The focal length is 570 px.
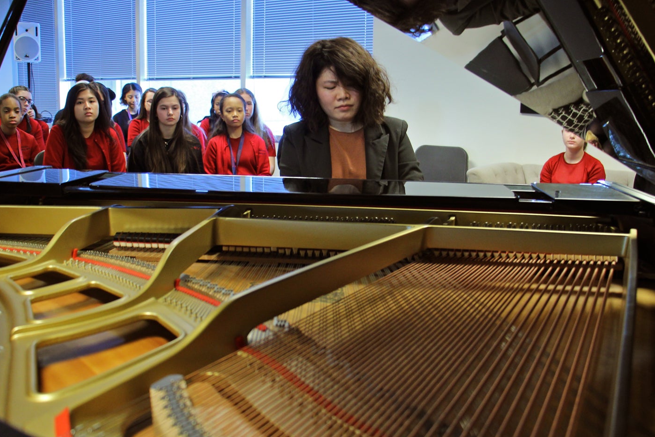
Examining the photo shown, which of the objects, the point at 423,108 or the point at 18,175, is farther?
the point at 423,108

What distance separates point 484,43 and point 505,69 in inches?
4.1

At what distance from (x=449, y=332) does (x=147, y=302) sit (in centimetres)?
68

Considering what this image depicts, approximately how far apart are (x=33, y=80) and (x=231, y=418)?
468 inches

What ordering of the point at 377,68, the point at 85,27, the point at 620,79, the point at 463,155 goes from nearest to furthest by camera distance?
1. the point at 620,79
2. the point at 377,68
3. the point at 463,155
4. the point at 85,27

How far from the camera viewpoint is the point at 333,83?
2.71 m

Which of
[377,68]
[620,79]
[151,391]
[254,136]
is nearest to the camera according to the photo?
[151,391]

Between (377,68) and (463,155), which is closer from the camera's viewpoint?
(377,68)

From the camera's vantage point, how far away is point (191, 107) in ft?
30.5

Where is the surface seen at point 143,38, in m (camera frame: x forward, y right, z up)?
(9.39, -3.00, 2.95)

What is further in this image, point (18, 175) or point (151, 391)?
point (18, 175)

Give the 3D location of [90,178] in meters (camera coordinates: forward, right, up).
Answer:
(2.22, -0.92, 0.15)

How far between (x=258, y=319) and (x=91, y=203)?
1178mm

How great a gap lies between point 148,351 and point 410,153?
2.20 metres

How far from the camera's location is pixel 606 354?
110cm

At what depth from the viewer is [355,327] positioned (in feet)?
4.06

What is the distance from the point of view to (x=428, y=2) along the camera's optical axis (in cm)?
157

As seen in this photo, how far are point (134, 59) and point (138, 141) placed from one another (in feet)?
18.9

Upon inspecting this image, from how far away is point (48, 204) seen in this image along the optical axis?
2016 mm

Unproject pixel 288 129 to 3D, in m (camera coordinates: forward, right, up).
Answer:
(2.91, -0.20, 0.46)

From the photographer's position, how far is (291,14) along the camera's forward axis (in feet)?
26.9

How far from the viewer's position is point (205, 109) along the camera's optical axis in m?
9.37

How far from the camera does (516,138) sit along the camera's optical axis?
6.27 metres
